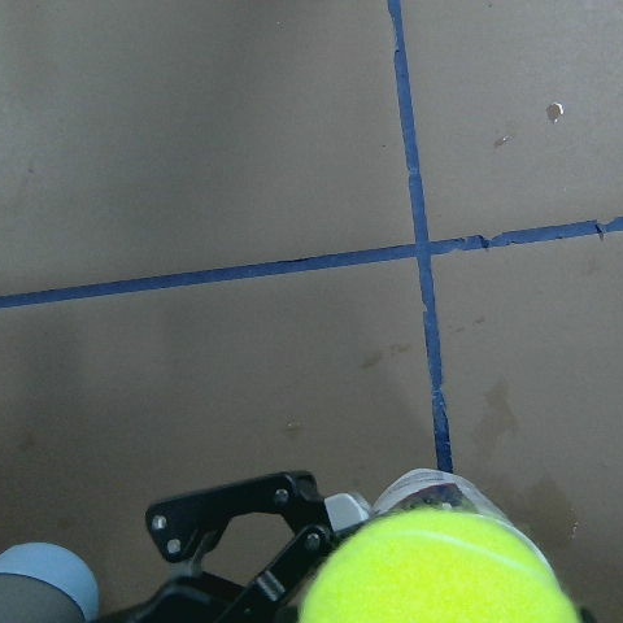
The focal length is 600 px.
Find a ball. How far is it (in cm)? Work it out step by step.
Location: (439, 571)
Edge pixels: (322, 565), (549, 565)
Span in the image = 549 - 322 = 227 px
Physical span ≈ 6.4 cm
Distance = focal length * physical span / span in the image = 600 * 6.4 / 227 = 16.9 cm
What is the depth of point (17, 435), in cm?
47.7
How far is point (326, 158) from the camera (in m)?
0.469
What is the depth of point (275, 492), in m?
0.238
